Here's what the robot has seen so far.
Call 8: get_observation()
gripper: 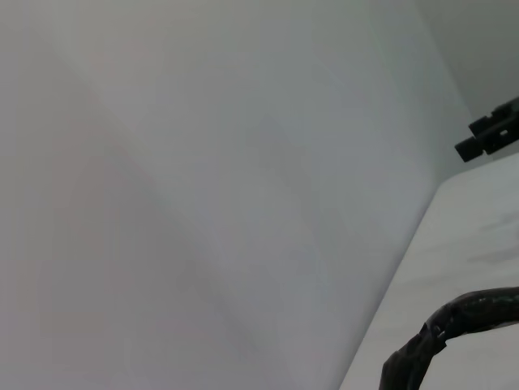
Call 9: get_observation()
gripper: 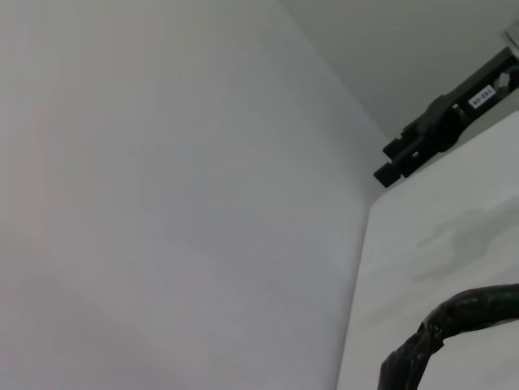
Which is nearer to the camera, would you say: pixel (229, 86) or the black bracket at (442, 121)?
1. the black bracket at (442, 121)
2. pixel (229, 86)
1
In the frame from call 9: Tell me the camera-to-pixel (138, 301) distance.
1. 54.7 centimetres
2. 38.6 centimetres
2
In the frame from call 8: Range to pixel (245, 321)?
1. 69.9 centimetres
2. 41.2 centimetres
2
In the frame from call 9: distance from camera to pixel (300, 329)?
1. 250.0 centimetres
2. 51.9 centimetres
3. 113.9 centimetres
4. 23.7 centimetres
2
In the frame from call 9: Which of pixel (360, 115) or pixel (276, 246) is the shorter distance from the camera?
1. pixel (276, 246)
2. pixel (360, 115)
1
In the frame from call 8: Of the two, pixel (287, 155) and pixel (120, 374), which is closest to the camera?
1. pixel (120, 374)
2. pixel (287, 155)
1
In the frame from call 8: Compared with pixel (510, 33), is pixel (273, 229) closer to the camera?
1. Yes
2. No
1
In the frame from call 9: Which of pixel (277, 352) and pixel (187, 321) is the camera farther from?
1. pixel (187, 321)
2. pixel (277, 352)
2
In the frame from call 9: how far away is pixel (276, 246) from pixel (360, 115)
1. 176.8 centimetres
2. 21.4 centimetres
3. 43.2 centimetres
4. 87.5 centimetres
3
